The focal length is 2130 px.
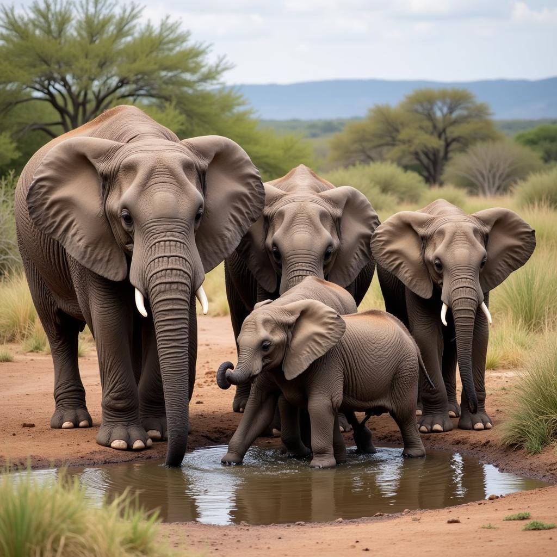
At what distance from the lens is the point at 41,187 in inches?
669

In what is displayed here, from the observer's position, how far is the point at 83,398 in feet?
66.0

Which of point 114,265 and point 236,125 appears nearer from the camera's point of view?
point 114,265

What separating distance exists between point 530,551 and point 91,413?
11.3 meters

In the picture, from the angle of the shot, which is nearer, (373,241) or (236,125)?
(373,241)

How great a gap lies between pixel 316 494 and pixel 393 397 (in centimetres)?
256

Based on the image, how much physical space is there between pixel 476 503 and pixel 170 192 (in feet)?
11.7

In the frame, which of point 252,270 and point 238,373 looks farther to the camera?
point 252,270

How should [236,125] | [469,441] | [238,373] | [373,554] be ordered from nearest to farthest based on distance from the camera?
[373,554] < [238,373] < [469,441] < [236,125]

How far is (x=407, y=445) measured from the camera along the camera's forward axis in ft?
57.4

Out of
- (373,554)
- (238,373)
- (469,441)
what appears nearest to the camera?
(373,554)

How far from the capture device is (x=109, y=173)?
16.6m

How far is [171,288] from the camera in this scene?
50.5 ft

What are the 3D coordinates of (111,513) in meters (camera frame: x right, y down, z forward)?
(-0.77, 1.08, 9.74)

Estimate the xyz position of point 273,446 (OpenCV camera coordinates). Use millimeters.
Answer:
(-45, 1467, 18578)

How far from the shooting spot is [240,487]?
15.2 meters

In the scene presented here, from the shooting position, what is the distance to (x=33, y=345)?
29.6 meters

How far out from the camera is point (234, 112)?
74.6m

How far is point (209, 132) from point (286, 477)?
5364cm

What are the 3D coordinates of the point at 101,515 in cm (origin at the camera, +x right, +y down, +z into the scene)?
(-82, 109, 979)

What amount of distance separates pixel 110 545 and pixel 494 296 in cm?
2183

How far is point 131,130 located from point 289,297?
2.00m

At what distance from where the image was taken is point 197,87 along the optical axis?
71875 millimetres
